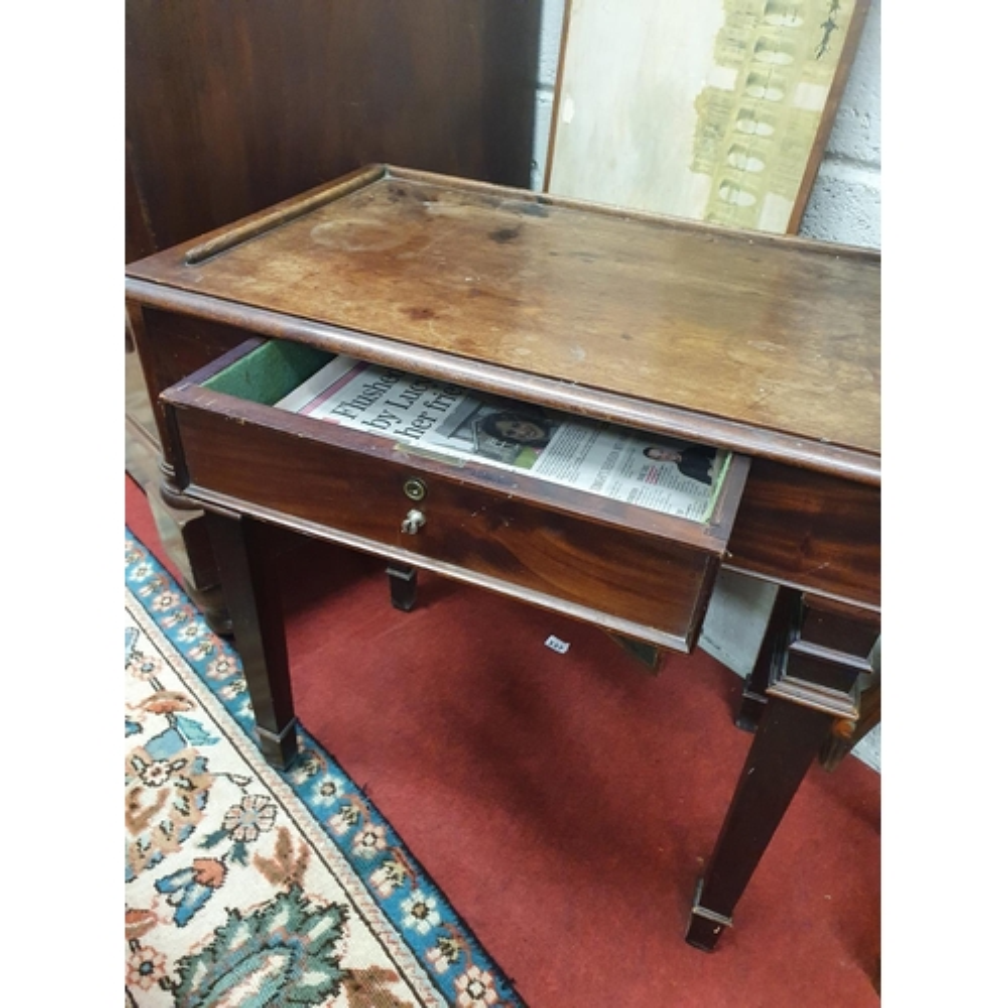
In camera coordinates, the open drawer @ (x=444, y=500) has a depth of 97 centimeters.
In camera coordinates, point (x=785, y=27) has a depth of 126 centimeters.
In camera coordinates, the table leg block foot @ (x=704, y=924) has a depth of 126 centimeters.
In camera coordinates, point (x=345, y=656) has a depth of 166 centimeters.
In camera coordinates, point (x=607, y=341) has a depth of 104 centimeters.
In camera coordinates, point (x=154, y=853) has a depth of 136 centimeters.
